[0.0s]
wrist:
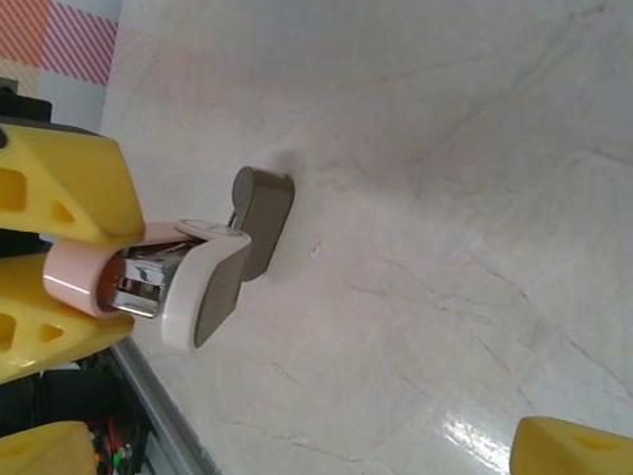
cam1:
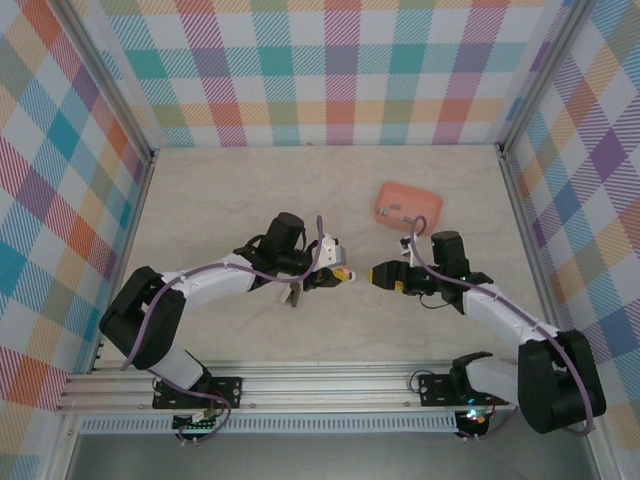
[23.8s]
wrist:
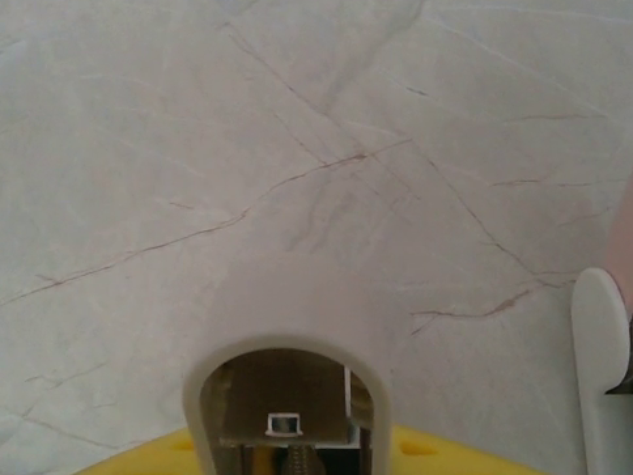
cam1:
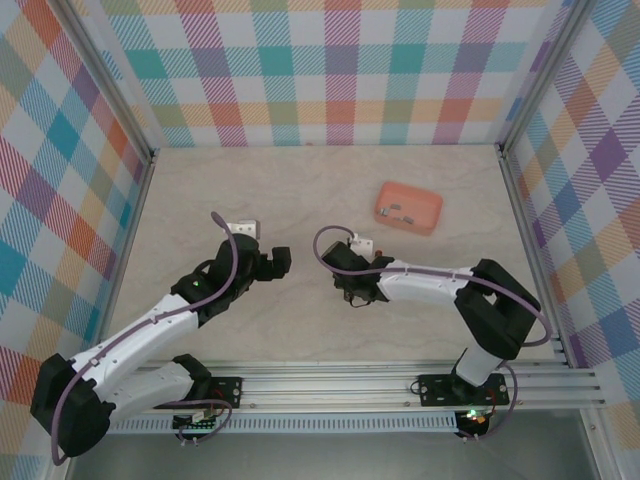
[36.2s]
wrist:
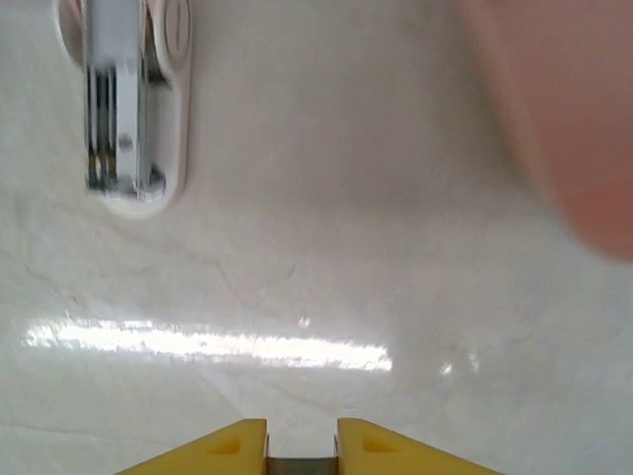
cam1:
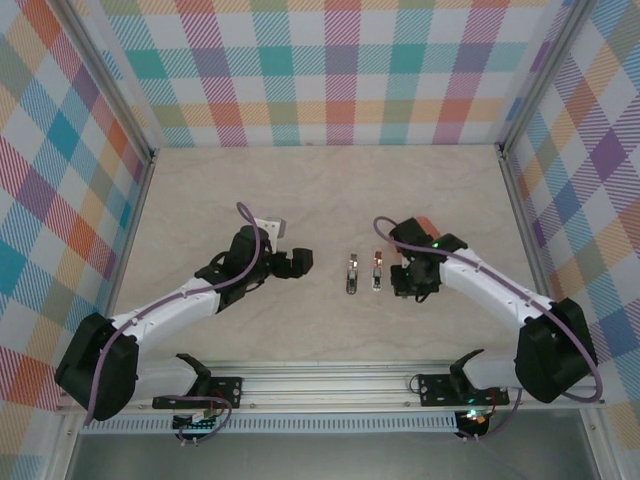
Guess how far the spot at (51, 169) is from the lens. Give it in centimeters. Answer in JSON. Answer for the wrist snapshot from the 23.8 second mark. {"result_cm": 15.5}
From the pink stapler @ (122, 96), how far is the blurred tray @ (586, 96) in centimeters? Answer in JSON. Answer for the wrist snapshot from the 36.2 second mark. {"result_cm": 12.4}
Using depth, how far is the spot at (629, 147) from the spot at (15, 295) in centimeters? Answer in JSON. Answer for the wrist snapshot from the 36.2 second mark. {"result_cm": 19.4}
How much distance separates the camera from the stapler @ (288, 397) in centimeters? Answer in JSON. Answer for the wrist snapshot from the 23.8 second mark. {"result_cm": 6.1}
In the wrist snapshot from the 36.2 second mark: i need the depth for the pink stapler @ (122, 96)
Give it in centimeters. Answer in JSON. {"result_cm": 12.9}
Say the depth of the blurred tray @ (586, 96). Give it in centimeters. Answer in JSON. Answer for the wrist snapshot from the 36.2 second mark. {"result_cm": 14.4}
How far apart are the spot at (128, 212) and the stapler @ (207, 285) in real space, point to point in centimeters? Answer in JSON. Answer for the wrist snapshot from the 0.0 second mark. {"result_cm": 2.9}
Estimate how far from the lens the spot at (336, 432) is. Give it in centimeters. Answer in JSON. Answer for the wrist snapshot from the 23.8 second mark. {"result_cm": 6.1}
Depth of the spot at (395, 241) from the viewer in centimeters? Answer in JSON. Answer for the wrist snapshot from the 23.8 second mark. {"result_cm": 13.7}
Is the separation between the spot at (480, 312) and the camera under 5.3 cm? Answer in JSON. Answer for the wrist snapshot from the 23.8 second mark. {"result": false}
